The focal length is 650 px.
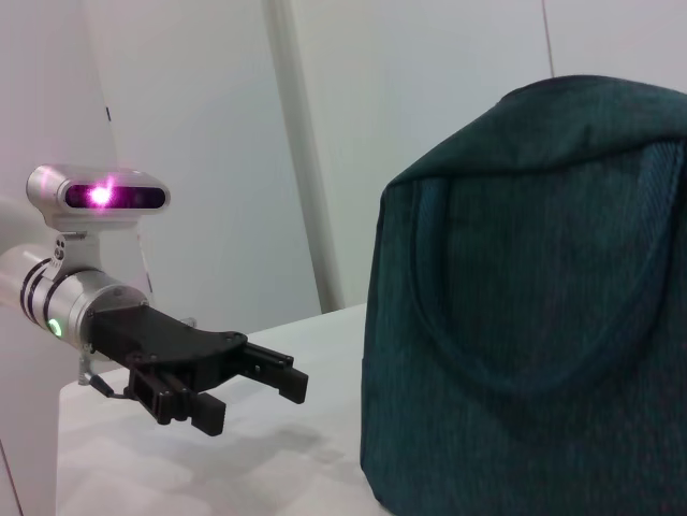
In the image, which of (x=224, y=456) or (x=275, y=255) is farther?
(x=275, y=255)

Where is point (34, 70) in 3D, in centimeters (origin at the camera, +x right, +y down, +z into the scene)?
(-60.3, -36.1, 125.3)

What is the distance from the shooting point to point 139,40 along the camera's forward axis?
4.303 ft

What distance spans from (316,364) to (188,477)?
0.713 ft

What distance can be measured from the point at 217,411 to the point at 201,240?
102.4 centimetres

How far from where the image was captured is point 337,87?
118.4 cm

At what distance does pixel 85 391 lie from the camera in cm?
66.1

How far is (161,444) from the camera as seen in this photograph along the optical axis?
1.653ft

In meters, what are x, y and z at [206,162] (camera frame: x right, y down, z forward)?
(-0.301, -0.202, 1.360)

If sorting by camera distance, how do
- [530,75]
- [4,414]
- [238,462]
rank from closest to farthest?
[238,462] → [530,75] → [4,414]

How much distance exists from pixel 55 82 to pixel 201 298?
504 millimetres

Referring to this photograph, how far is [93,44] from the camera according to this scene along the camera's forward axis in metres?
1.277

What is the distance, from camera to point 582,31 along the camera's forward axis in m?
0.657

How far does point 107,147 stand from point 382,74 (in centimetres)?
60.6

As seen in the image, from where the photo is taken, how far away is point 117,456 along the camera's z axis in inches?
19.49

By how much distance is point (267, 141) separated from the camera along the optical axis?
139.6 cm
